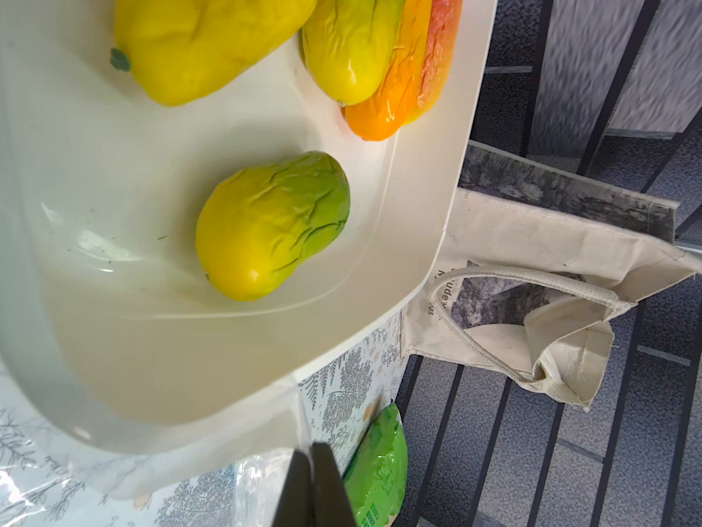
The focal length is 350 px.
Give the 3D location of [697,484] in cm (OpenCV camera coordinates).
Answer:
(54.9, 33.3, 64.2)

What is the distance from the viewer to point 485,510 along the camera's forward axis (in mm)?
706

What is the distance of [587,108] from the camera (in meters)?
0.541

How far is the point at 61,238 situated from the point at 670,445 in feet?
2.931

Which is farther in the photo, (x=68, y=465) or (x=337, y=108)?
(x=337, y=108)

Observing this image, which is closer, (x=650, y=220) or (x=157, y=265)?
(x=157, y=265)

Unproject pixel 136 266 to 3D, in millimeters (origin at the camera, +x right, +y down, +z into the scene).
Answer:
(-99, 1, 150)

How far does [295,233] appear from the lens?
16.9 centimetres

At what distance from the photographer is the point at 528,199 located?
19.88 inches

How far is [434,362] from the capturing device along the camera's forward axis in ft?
2.679

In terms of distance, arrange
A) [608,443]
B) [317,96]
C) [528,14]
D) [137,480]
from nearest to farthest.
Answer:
[137,480] < [317,96] < [528,14] < [608,443]

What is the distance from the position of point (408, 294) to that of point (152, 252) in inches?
8.01

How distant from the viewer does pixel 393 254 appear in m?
0.350

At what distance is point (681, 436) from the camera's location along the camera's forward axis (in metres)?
0.667

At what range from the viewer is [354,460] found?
56.1cm

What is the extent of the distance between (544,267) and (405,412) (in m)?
0.476

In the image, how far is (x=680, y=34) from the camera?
41.6 centimetres

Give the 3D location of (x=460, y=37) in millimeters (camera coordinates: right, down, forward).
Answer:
(93, -186, 322)

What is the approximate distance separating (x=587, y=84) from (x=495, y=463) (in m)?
0.624

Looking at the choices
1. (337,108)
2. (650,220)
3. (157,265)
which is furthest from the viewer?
(650,220)

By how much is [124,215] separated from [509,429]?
78.7 centimetres

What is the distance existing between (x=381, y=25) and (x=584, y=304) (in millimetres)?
402
